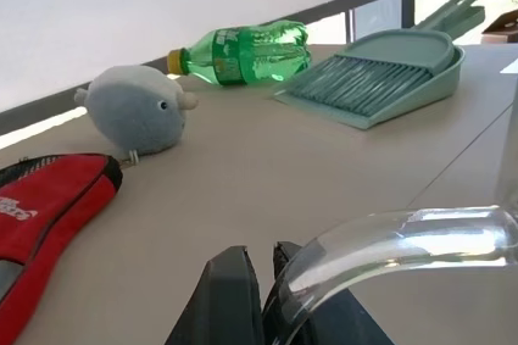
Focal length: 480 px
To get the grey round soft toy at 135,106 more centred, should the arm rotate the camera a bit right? no
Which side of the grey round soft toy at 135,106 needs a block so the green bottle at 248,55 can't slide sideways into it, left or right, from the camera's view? right
